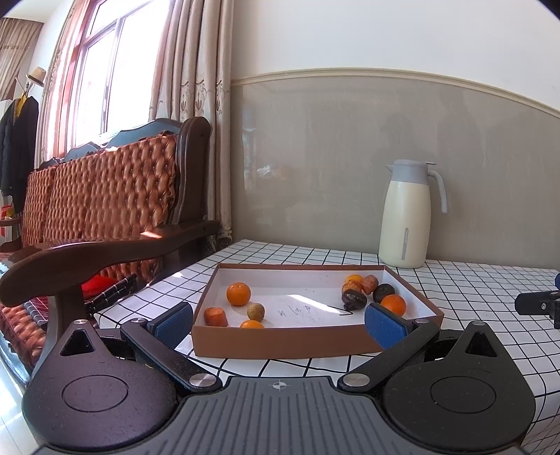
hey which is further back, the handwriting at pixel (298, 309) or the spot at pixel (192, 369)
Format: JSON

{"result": "handwriting at pixel (298, 309)"}

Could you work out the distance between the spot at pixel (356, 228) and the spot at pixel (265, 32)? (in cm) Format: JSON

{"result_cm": 77.2}

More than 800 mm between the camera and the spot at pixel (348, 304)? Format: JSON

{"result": false}

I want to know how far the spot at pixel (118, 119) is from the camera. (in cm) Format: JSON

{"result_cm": 115.5}

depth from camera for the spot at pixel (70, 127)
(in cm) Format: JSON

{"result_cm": 134.8}

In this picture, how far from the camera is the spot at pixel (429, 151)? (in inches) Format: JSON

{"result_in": 25.4}

